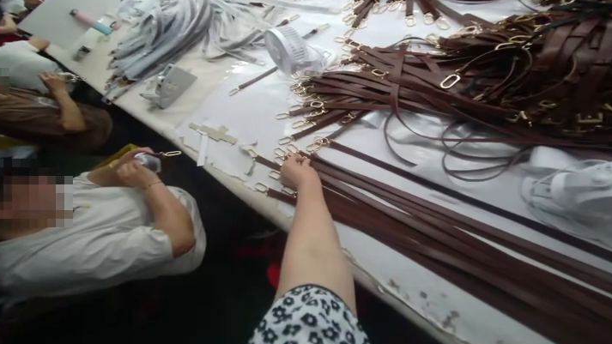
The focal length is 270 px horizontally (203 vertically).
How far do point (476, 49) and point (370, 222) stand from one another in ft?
1.879

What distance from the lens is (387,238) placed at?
598mm

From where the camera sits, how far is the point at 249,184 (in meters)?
0.775

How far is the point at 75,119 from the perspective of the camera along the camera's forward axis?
4.153ft

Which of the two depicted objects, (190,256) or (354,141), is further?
(190,256)

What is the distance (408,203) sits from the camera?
0.595 m

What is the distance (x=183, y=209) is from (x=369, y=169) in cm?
53.2

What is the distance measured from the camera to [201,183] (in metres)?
1.274

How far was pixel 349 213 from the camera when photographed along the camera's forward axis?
63.6cm

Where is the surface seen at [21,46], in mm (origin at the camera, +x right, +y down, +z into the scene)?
(-2375, -1373, 1983)

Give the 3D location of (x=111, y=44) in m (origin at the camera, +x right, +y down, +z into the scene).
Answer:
(-1.253, -1.083, 1.529)

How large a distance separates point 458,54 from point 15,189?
1.167 m

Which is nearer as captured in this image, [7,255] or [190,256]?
[7,255]

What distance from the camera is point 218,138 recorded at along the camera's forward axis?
2.898 feet

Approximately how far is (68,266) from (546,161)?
985mm

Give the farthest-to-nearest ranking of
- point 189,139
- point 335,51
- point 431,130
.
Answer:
1. point 189,139
2. point 335,51
3. point 431,130

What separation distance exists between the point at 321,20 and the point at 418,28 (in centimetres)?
34.2

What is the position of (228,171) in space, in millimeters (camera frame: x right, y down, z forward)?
(-230, -6, 820)

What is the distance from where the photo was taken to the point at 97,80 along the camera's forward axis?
4.747ft

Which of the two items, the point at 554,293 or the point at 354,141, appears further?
the point at 354,141

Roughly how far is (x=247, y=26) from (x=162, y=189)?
2.909 ft

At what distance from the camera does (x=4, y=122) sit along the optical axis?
122.0 centimetres

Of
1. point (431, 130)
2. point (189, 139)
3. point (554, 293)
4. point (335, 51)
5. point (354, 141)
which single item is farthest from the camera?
point (189, 139)
